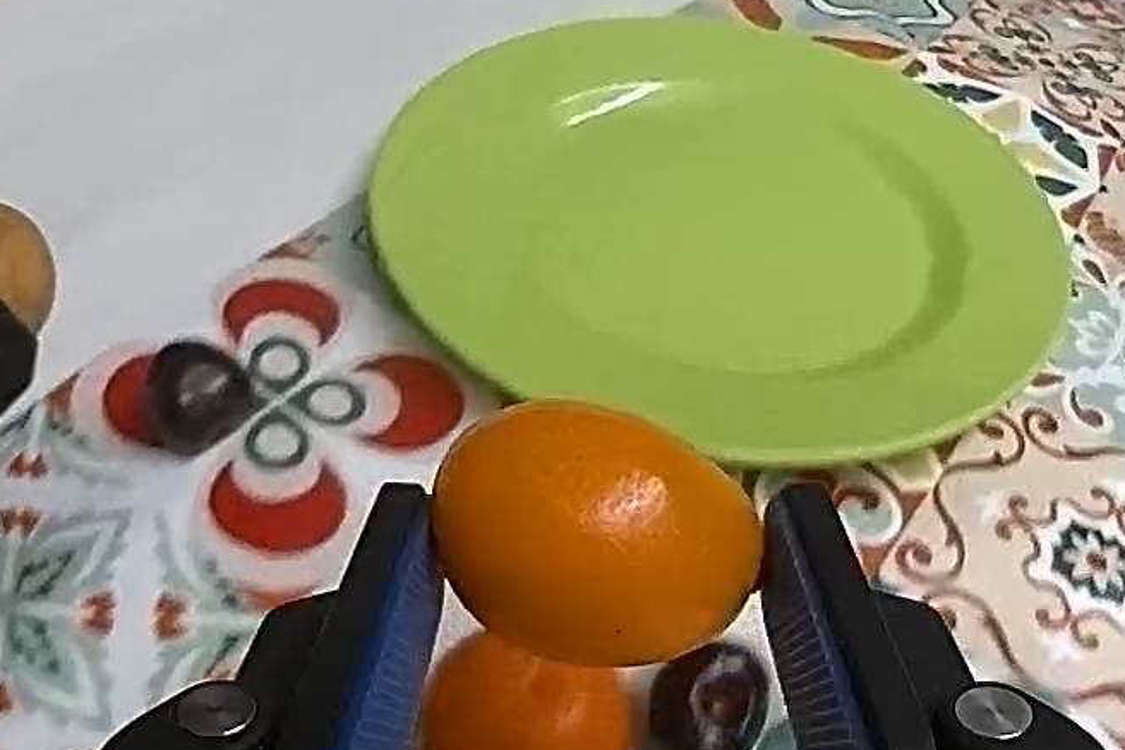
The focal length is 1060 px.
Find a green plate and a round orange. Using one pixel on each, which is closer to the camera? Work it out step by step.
Green plate: pixel (734, 232), depth ≈ 33.4 cm
Round orange: pixel (601, 543), depth ≈ 10.4 cm
Depths: 10.4 < 33.4
Closer to the camera: round orange
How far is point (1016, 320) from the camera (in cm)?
29.1
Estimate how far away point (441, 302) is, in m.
0.276
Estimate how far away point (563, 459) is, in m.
0.110
